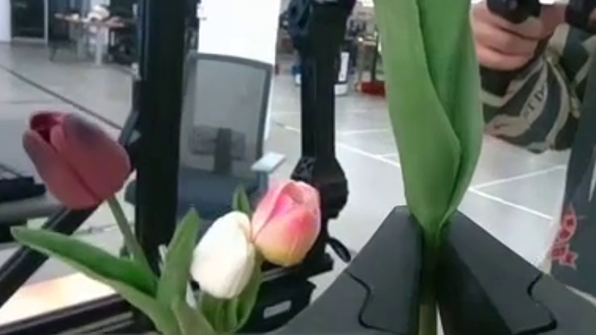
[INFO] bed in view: no
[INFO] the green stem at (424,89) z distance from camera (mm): 91
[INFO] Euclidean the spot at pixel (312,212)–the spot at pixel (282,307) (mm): 512
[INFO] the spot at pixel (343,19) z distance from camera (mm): 700
